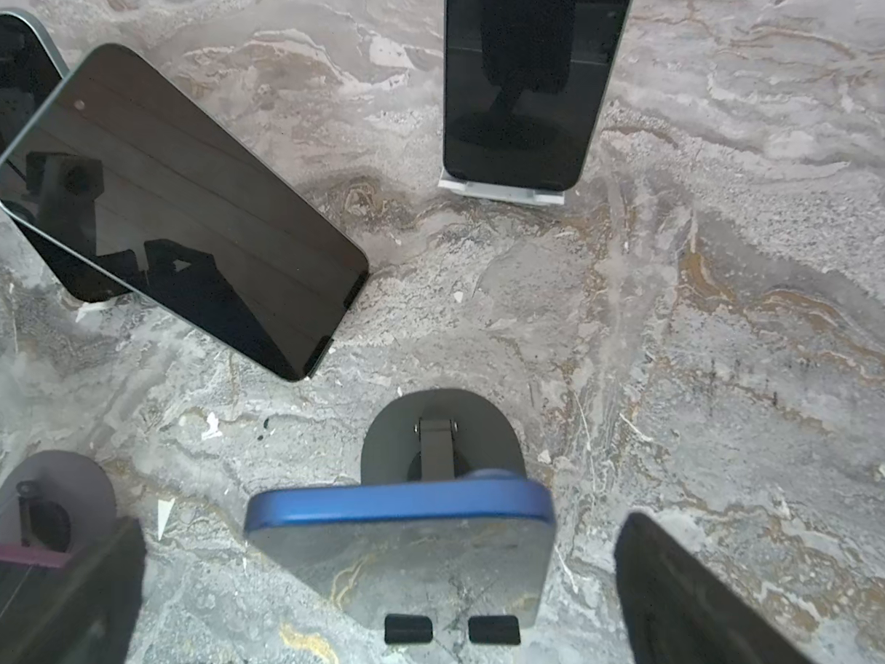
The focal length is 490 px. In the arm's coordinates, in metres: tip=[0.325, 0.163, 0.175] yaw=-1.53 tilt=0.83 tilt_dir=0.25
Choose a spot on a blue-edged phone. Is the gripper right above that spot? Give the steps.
Blue-edged phone: at (399, 555)
Going straight down, the gripper lands at: (382, 533)
Gap right in the picture ~ 0.000 m
Gap up in the picture ~ -0.008 m
Picture right, in the arm's axes = (cos(yaw), sin(yaw)) = (cos(-1.53), sin(-1.53)) = (0.041, -0.999)
Picture up, in the arm's axes = (-sin(yaw), cos(yaw)) = (0.999, 0.041)
Move = gap right * picture right + gap up * picture up = 0.000 * (0.041, -0.999) + (-0.008) * (0.999, 0.041) = (-0.008, 0.000) m
Target = tip + move = (0.325, 0.163) + (-0.008, 0.000) = (0.317, 0.163) m
Length of the move = sqrt((-0.008)**2 + 0.000**2) = 0.008 m
Lined up (within 0.02 m)? 0.008 < 0.02, so yes
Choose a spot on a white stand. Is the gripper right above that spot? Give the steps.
White stand: at (506, 193)
Going straight down, the gripper lands at: (382, 533)
Gap right in the picture ~ 0.043 m
Gap up in the picture ~ 0.139 m
Picture right, in the arm's axes = (cos(yaw), sin(yaw)) = (cos(-1.53), sin(-1.53)) = (0.041, -0.999)
Picture up, in the arm's axes = (-sin(yaw), cos(yaw)) = (0.999, 0.041)
Move = gap right * picture right + gap up * picture up = 0.043 * (0.041, -0.999) + 0.139 * (0.999, 0.041) = (0.141, -0.037) m
Target = tip + move = (0.325, 0.163) + (0.141, -0.037) = (0.466, 0.126) m
Length of the move = sqrt(0.141**2 + (-0.037)**2) = 0.146 m
Lined up (within 0.02 m)? 0.146 >= 0.02, so no
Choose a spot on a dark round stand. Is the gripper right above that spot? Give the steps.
Dark round stand: at (440, 433)
Going straight down, the gripper lands at: (382, 533)
Gap right in the picture ~ 0.001 m
Gap up in the picture ~ 0.022 m
Picture right, in the arm's axes = (cos(yaw), sin(yaw)) = (cos(-1.53), sin(-1.53)) = (0.041, -0.999)
Picture up, in the arm's axes = (-sin(yaw), cos(yaw)) = (0.999, 0.041)
Move = gap right * picture right + gap up * picture up = 0.001 * (0.041, -0.999) + 0.022 * (0.999, 0.041) = (0.022, 0.000) m
Target = tip + move = (0.325, 0.163) + (0.022, 0.000) = (0.347, 0.163) m
Length of the move = sqrt(0.022**2 + 0.000**2) = 0.022 m
Lined up (within 0.02 m)? 0.022 >= 0.02, so no
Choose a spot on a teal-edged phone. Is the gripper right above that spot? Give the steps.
Teal-edged phone: at (175, 205)
Going straight down, the gripper lands at: (382, 533)
Gap right in the picture ~ -0.094 m
Gap up in the picture ~ 0.103 m
Picture right, in the arm's axes = (cos(yaw), sin(yaw)) = (cos(-1.53), sin(-1.53)) = (0.041, -0.999)
Picture up, in the arm's axes = (-sin(yaw), cos(yaw)) = (0.999, 0.041)
Move = gap right * picture right + gap up * picture up = -0.094 * (0.041, -0.999) + 0.103 * (0.999, 0.041) = (0.099, 0.098) m
Target = tip + move = (0.325, 0.163) + (0.099, 0.098) = (0.424, 0.261) m
Length of the move = sqrt(0.099**2 + 0.098**2) = 0.139 m
Lined up (within 0.02 m)? 0.139 >= 0.02, so no
